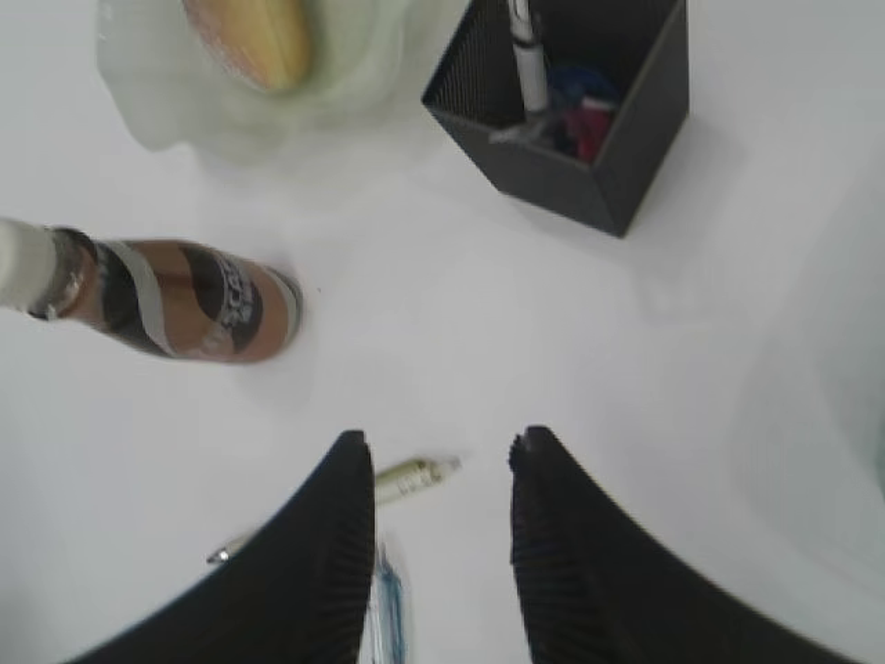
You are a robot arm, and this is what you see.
Prompt: Side of the bread with respect to the end effector: left or right?
Response: Hmm, left.

Prompt: In the camera's picture, would you move the gripper up or down to point at the bread?
Response: Shift up.

Prompt: Quick one: fingertip distance to the pen holder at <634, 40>?
Response: The pen holder is 223 mm away.

Prompt: Report the distance the bread lies ahead of the fingertips along the gripper's heading.
Response: 297 mm.

Prompt: Going 300 mm along the direction the fingers point: short of the beige pen at <412, 476> still?
Response: no

Prompt: How much should the hand move in the plane normal to the approach direction to point right at the beige pen at <412, 476>?
Response: Move the gripper 10 mm to the left and 141 mm down.

